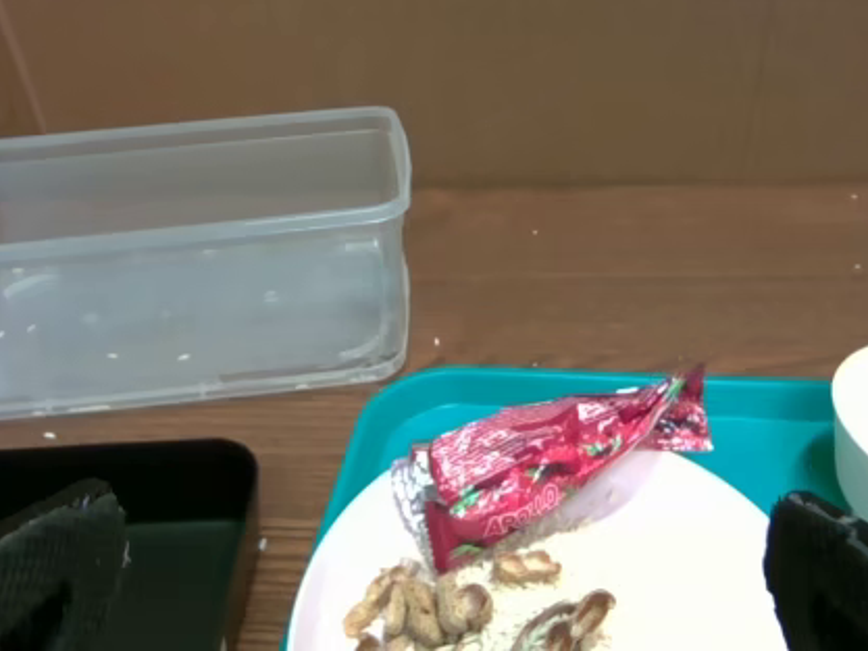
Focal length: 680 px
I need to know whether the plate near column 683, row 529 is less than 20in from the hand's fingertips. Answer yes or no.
Yes

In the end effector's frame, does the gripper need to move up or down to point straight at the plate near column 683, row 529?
down

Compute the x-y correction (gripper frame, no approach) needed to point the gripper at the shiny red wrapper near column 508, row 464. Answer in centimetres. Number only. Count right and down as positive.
2.4, 10.2

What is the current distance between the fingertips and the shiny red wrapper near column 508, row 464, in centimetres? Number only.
16.4

